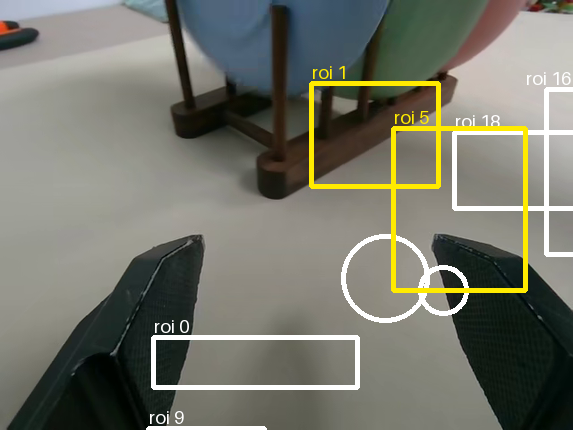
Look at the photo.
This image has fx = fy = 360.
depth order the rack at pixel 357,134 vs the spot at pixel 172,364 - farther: the rack at pixel 357,134
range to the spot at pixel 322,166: 23cm
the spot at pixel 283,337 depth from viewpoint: 14cm
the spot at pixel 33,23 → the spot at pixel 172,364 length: 63cm
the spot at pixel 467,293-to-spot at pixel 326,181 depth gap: 14cm
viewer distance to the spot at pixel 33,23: 50cm
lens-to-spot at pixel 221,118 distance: 27cm
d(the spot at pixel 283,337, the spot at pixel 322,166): 12cm
